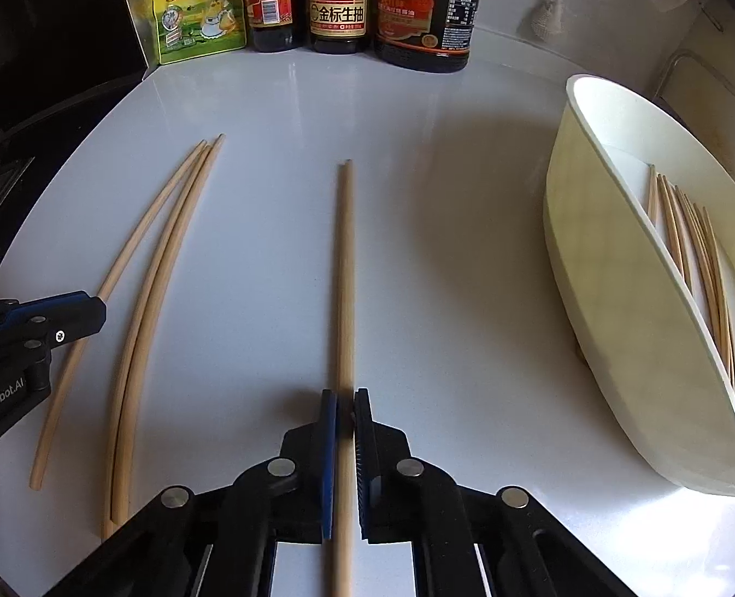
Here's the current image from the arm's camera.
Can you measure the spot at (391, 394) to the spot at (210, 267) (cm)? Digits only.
10.6
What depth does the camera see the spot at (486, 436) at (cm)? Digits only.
12.4
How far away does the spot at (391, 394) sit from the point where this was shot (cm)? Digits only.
13.1
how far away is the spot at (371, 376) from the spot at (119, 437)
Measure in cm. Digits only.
11.5
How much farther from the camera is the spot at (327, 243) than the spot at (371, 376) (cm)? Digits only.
3.0
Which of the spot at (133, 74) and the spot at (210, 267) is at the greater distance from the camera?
spot at (133, 74)
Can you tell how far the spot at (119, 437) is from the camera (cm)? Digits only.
10.7
